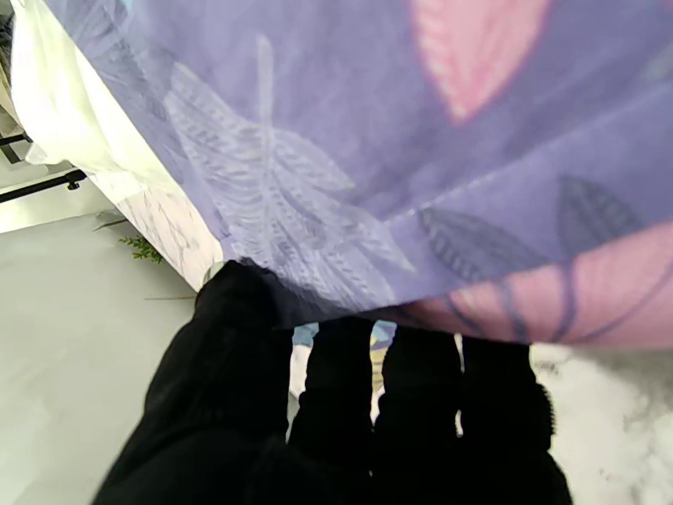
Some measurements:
which of the spot at (586, 351) and the spot at (61, 414) does the camera see from farther away
Answer in JSON.
Answer:
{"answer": "spot at (61, 414)"}
What distance separates the spot at (8, 461) from the camera? Use inches. Answer in JSON.
Answer:
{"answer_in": 14.5}
The spot at (67, 343) vs the spot at (79, 456): how much deeper into the scene is the first? Use inches. Answer in JSON.
Answer:
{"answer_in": 4.4}
What's the depth of the spot at (91, 278) in this frame? Use inches. Answer in JSON.
Answer:
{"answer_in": 25.0}
Report the depth value at the spot at (195, 278). Use inches. Answer in JSON.
Answer:
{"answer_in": 21.8}
How far are the spot at (91, 278) and the spot at (8, 461) from each other? Use inches. Answer in JSON.
Answer:
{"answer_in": 12.9}
